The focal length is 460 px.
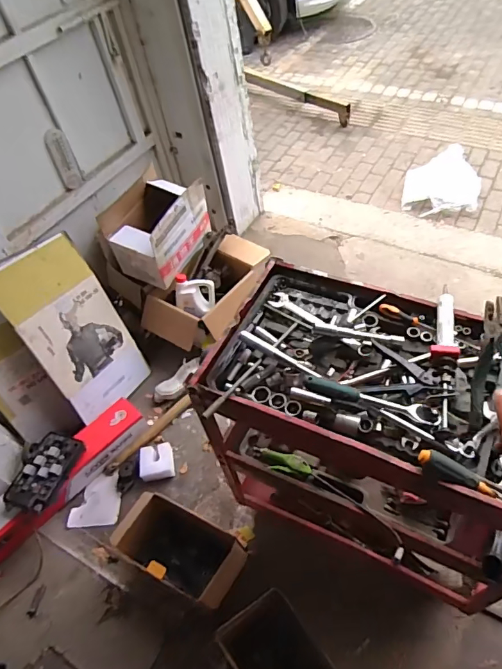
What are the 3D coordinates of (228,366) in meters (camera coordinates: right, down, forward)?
(-0.042, 0.065, 0.929)

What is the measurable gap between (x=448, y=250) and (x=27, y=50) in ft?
6.279

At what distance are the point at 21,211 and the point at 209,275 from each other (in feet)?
2.333

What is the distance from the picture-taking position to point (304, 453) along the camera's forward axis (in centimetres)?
112.0

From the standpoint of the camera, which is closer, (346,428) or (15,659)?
(346,428)

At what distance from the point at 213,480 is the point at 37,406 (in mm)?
659

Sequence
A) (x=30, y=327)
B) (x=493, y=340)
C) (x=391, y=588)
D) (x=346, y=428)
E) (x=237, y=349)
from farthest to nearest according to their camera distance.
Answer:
(x=30, y=327)
(x=391, y=588)
(x=237, y=349)
(x=346, y=428)
(x=493, y=340)

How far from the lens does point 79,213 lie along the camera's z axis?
184.1 centimetres

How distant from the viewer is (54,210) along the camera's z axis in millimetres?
1751

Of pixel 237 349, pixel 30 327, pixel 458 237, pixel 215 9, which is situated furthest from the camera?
pixel 458 237

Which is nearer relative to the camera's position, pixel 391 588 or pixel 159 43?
pixel 391 588

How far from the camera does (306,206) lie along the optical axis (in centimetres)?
253.2

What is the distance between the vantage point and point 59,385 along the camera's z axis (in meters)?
1.591

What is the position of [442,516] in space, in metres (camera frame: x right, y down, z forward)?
(0.422, 0.399, 0.972)

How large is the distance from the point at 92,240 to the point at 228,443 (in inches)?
45.11

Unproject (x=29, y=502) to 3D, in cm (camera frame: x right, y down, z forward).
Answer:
(-66.0, 50.7, 143.3)

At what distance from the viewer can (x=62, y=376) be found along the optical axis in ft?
5.221

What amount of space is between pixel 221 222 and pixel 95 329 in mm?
824

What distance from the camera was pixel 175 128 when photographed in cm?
201.7

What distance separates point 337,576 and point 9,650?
0.934m

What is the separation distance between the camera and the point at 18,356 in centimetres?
157.1

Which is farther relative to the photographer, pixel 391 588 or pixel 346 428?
pixel 391 588

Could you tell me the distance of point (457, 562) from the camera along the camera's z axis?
0.936 metres
